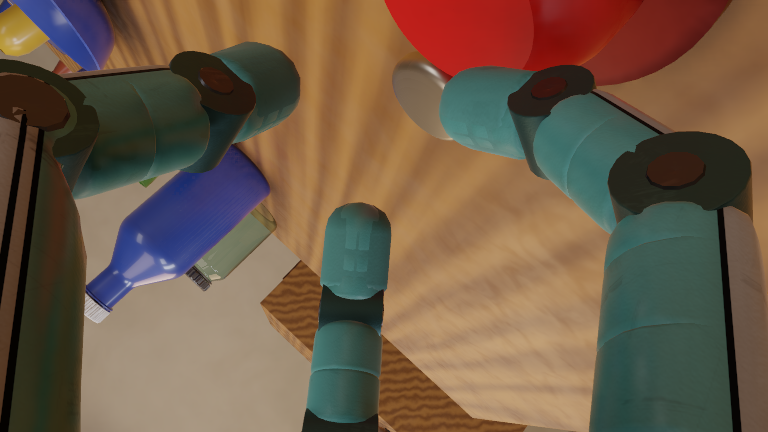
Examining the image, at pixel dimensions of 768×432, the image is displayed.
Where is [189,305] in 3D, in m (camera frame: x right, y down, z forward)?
(-1.080, 0.497, 3.069)

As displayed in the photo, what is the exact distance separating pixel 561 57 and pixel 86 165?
112 millimetres

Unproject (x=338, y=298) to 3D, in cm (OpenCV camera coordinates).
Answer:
(-1.2, 2.2, 14.8)

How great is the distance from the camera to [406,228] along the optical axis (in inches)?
17.54

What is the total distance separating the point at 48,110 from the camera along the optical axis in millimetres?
74

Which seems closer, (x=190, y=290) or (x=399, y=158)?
(x=399, y=158)

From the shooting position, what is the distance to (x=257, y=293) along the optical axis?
123.56 inches

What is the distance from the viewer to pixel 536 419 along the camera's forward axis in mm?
597

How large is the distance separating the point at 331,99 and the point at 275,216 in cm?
44.1

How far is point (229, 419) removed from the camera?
2.918 m

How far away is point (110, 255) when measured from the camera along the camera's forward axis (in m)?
3.096

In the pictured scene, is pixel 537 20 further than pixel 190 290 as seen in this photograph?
No

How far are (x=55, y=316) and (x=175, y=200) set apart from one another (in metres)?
0.577

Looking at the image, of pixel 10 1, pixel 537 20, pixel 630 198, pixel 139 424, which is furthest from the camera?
pixel 139 424

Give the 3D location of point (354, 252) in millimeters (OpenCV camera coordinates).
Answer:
(-8, 10, 148)

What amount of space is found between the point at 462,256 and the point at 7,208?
1.178 ft

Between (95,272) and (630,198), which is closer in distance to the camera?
(630,198)

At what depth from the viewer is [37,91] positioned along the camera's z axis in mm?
75

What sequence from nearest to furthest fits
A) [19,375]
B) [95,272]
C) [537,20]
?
[19,375]
[537,20]
[95,272]

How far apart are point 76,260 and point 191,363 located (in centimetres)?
317.8

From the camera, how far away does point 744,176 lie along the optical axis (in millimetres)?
73

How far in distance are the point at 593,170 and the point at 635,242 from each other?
0.019 metres

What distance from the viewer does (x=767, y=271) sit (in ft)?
0.679
